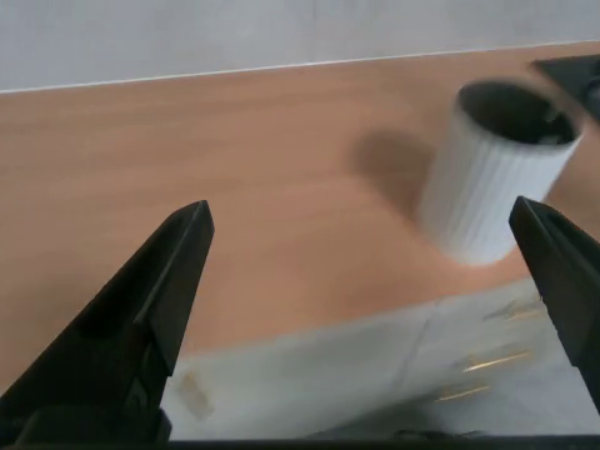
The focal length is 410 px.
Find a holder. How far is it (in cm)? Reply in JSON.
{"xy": [493, 188], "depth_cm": 44.0}
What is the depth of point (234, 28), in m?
0.77
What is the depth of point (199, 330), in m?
0.47
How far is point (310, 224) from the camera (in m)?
0.57
